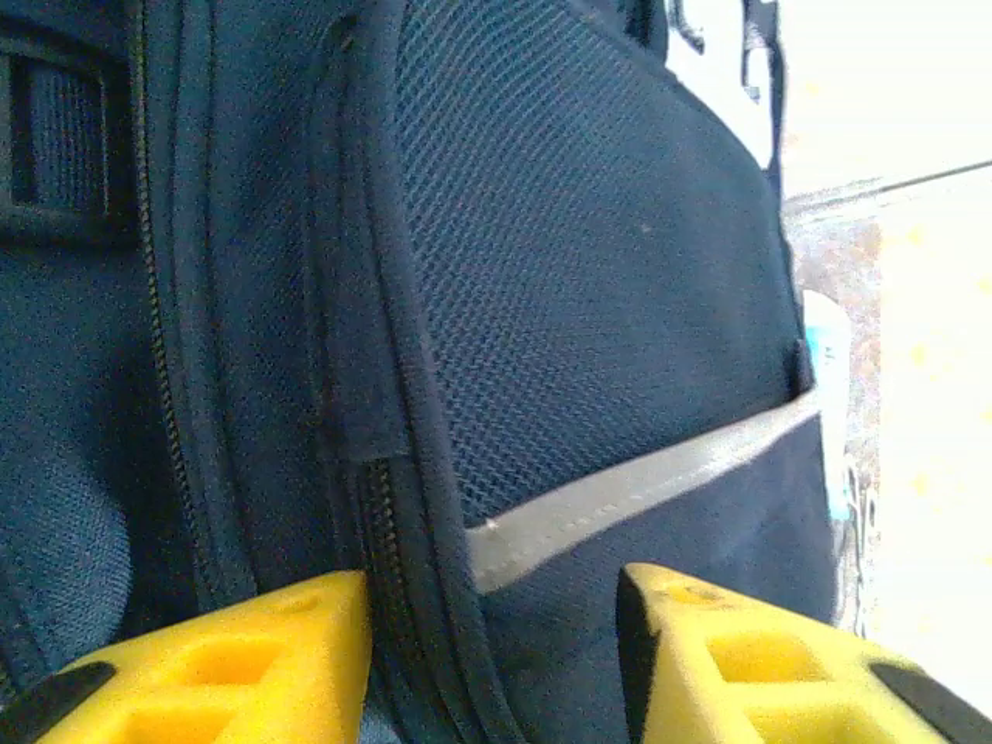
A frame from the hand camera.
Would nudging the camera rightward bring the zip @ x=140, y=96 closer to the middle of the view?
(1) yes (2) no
2
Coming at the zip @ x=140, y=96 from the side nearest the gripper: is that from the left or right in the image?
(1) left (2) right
2
